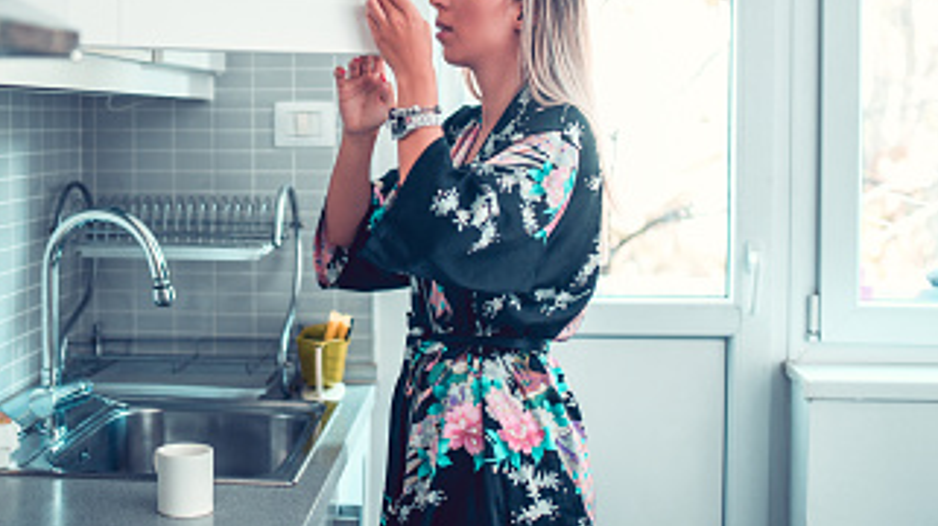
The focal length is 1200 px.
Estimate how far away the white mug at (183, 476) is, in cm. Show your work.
Endpoints: (183, 442), (183, 519)
Physical span ≈ 9.3 cm
Span in the image = 519 − 442 = 77 px
Distance = focal length × physical span ÷ span in the image = 1200 × 9.3 ÷ 77 = 144.9 cm
